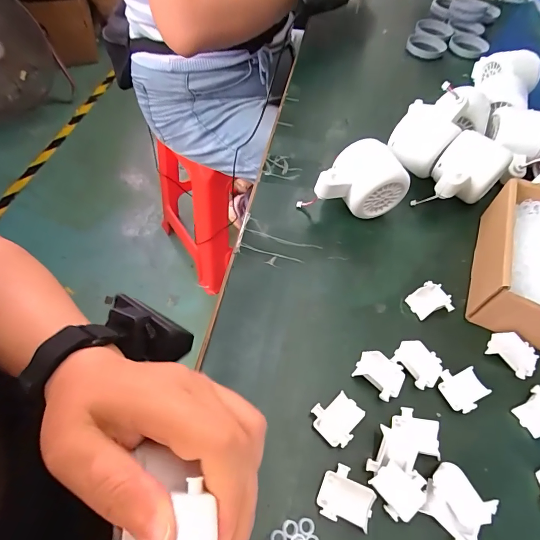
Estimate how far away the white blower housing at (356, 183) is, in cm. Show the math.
Edges: (377, 139), (319, 199)
Actual size ≈ 7.7 cm
Size in the image = sqrt((377 - 319)^2 + (199 - 139)^2) = 83 px
Focal length ≈ 360 px
Depth = focal length * actual size / size in the image = 360 * 7.7 / 83 = 33.4 cm
